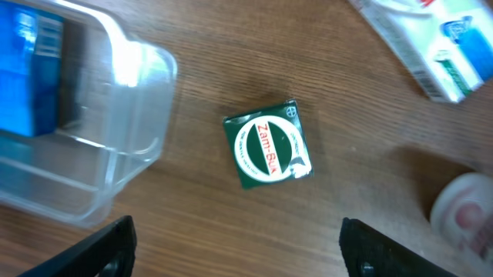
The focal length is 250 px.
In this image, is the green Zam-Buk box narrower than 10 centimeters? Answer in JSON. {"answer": true}
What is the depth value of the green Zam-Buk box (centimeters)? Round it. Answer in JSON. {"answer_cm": 20}
